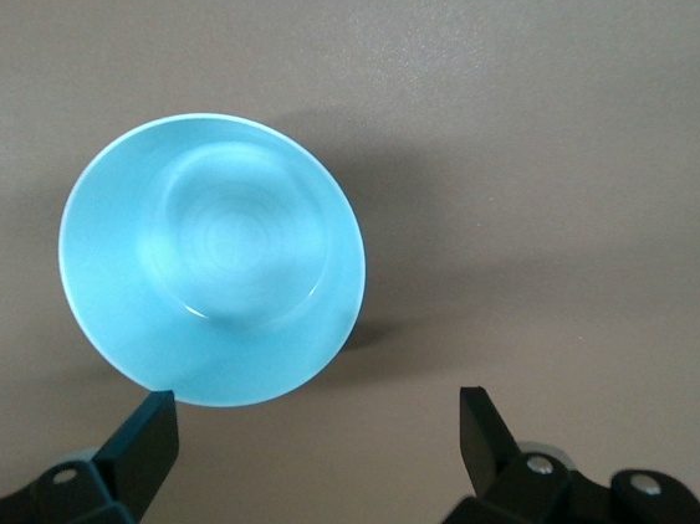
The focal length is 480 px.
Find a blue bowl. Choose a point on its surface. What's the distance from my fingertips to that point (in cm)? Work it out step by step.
Where the fingertips would meet: pixel (319, 402), depth ≈ 16.4 cm
Blue bowl: pixel (213, 261), depth ≈ 23.4 cm
Ahead = object depth - fingertip depth = 23.4 - 16.4 = 7.0 cm
Right of the fingertips ≈ -5.6 cm
Down from the fingertips ≈ -4.3 cm
Straight-line distance = sqrt(ahead^2 + right^2 + down^2) = sqrt(7.0^2 + (-5.6)^2 + (-4.3)^2) = 9.9 cm
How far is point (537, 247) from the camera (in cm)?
23.0
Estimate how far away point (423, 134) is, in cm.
21.9
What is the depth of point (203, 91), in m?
0.216
